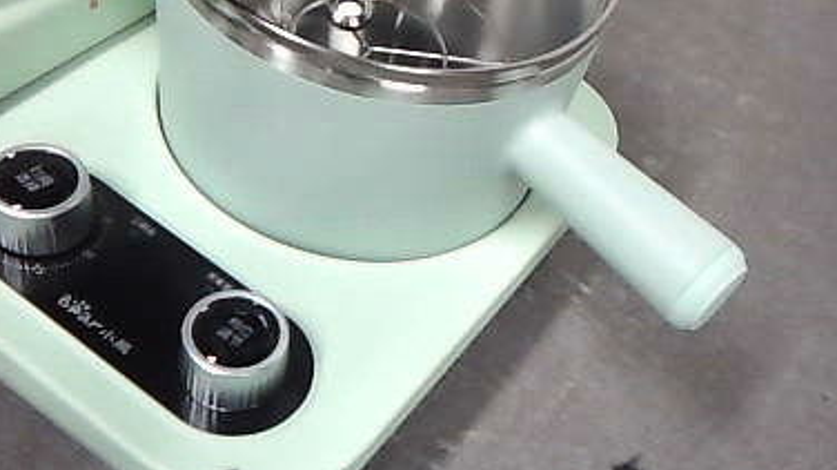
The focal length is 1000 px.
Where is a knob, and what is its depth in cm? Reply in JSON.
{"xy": [36, 188], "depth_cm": 32.4}
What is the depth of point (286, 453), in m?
0.31
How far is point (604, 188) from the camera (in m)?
0.32
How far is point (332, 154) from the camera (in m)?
0.32
